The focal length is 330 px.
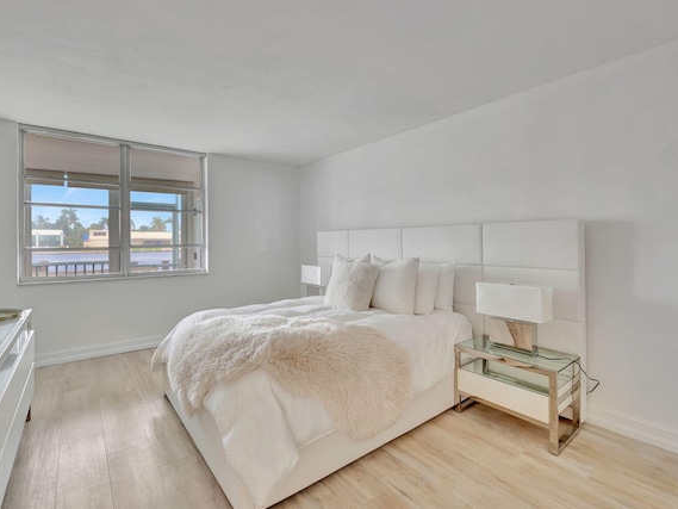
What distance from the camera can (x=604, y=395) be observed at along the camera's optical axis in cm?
233

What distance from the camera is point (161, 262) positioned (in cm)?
421

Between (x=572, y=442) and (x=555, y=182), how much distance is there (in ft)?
5.74

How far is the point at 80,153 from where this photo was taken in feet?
12.4

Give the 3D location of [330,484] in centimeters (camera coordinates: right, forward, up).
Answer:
(-5, 173, -119)

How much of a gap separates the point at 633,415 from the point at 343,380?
1961mm

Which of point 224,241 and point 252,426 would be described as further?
point 224,241

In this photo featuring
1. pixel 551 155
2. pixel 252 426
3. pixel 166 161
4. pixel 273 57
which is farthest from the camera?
pixel 166 161

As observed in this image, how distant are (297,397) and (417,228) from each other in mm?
2175

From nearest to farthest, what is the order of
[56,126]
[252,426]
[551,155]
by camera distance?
[252,426] < [551,155] < [56,126]

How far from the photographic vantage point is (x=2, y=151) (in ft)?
10.2

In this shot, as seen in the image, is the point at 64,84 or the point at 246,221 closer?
the point at 64,84

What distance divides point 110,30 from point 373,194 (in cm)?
277

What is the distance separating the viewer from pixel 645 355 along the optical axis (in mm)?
2191

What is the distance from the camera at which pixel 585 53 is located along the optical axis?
2145 millimetres

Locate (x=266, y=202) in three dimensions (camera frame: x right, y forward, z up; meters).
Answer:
(-1.08, 4.90, 0.77)

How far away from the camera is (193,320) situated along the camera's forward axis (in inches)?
96.7

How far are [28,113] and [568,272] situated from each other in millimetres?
4625

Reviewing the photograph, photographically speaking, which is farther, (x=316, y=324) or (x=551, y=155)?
(x=551, y=155)

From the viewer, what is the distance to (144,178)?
4127 mm

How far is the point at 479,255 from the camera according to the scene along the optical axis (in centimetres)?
283

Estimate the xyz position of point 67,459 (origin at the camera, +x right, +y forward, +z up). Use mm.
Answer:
(-1581, 1894, -1191)

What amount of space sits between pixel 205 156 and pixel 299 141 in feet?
4.64
